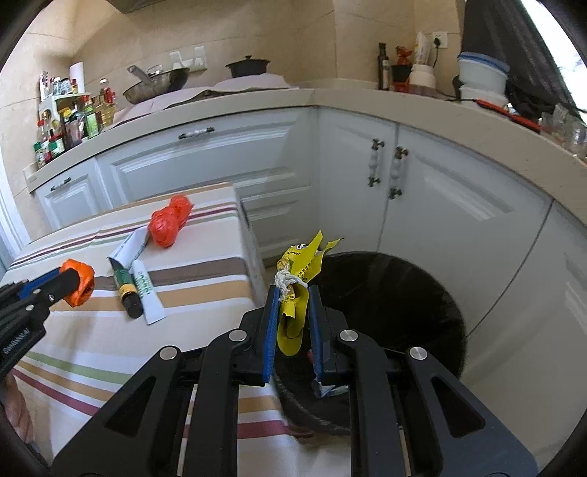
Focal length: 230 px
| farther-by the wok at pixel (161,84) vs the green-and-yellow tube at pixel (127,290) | 44.0 centimetres. |
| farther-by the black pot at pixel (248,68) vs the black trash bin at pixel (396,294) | 40.4 centimetres. |
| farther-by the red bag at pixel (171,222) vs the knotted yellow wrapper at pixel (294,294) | 14.8 centimetres. |
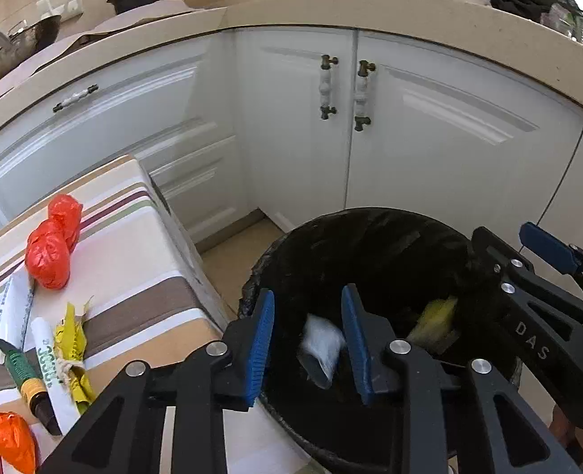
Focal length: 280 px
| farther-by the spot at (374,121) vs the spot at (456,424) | 34.7 centimetres. |
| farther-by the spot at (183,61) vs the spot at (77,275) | 35.7 centimetres. |
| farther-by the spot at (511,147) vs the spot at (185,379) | 17.4 centimetres. |
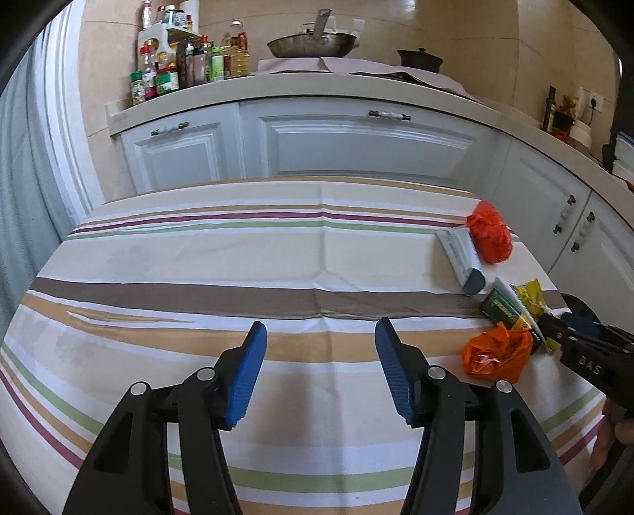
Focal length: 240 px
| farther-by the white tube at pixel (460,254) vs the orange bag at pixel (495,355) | 8.0 centimetres. |
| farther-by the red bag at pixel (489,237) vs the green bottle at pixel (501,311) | 5.6 centimetres. |
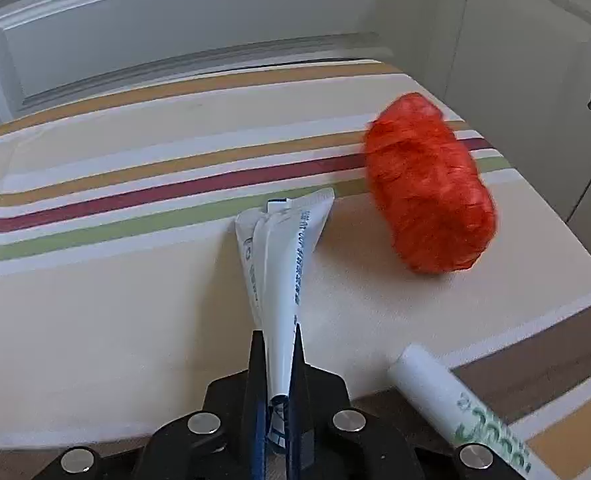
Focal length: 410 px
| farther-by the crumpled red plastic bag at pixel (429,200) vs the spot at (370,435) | 6.6 centimetres. |
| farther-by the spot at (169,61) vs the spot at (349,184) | 34.4 centimetres. |
